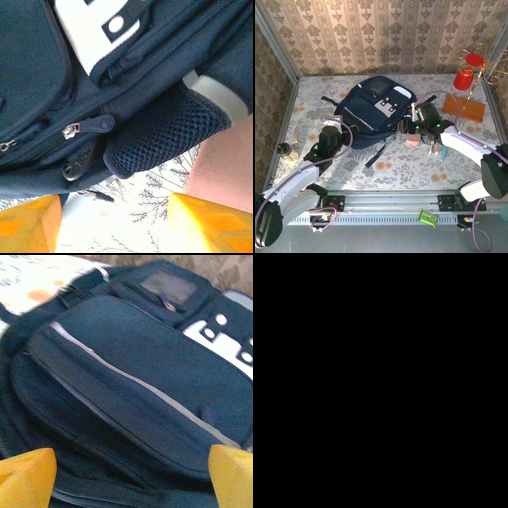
Relative to the end effector, the pink block at (242, 169) falls on the right.
Ignoring sideways offset, the pink block at (242, 169) is ahead of the fingertips along the tool axis by 70 millimetres.
